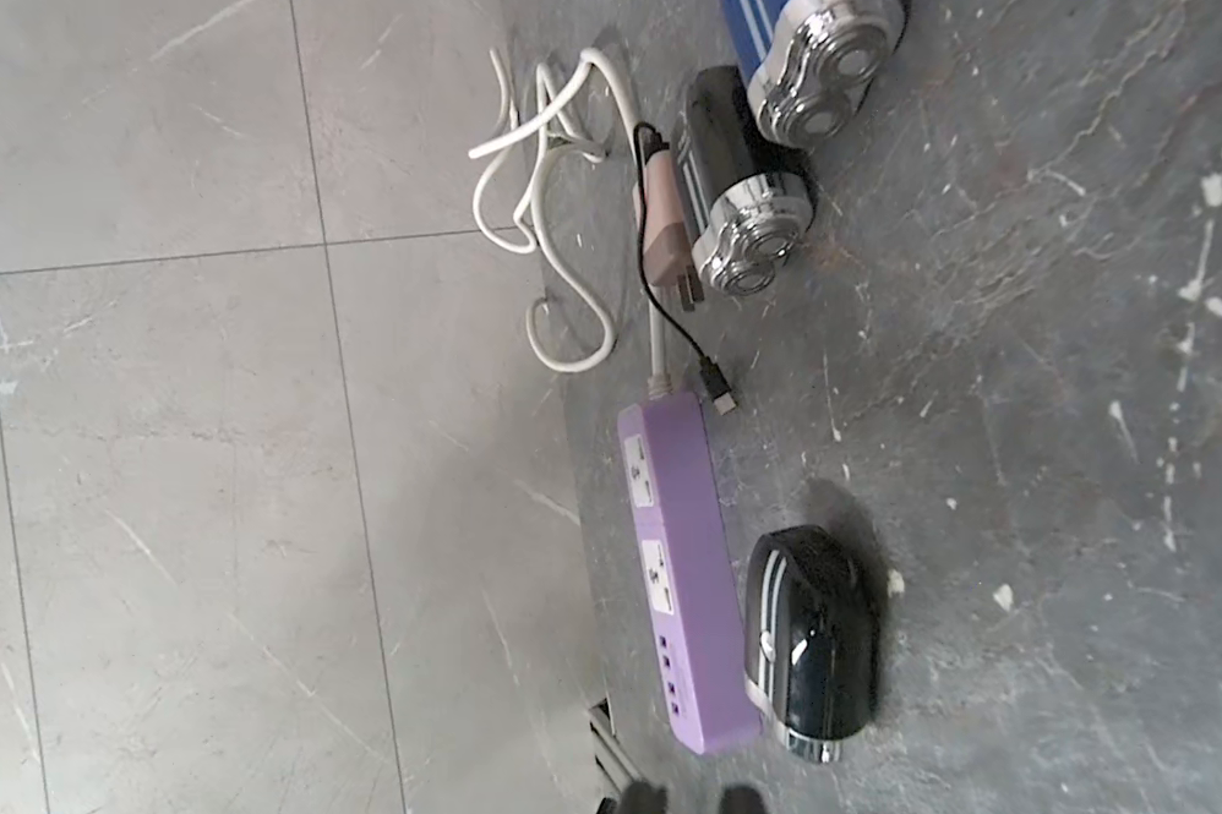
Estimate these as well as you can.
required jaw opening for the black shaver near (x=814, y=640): 50 mm.
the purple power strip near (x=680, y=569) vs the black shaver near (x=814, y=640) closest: The black shaver.
